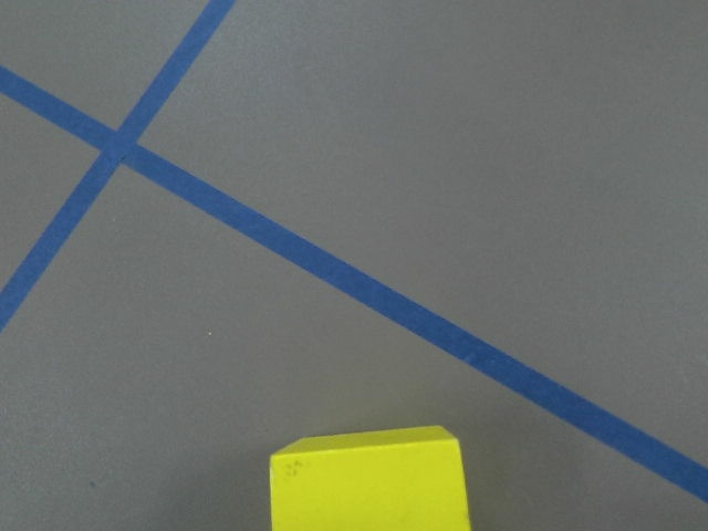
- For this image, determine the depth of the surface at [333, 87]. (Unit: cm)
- Approximately 20.7 cm
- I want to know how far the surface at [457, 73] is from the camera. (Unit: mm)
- Approximately 204 mm
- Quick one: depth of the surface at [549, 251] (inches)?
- Approximately 7.3 in
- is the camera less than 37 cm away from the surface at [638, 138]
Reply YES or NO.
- YES
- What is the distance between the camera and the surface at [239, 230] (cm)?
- Approximately 19.7 cm
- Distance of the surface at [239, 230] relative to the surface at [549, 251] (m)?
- Approximately 0.116 m
